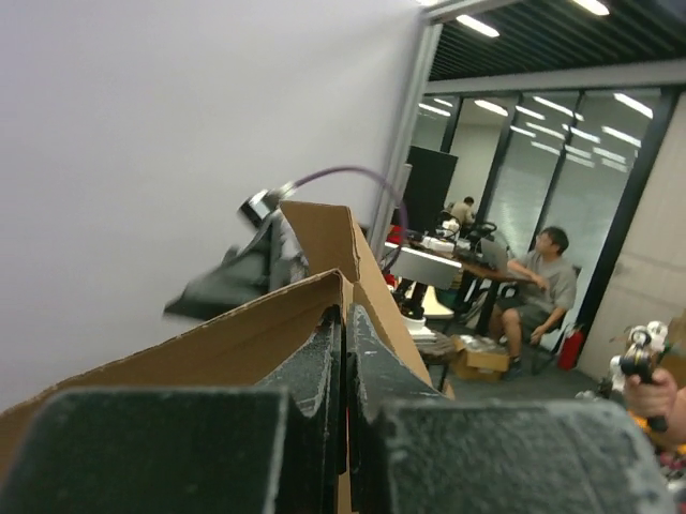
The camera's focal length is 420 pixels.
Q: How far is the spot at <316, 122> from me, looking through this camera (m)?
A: Approximately 0.779 metres.
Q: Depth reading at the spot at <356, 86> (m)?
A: Approximately 0.791 metres.
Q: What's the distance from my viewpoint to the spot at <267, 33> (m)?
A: Approximately 0.697 metres.
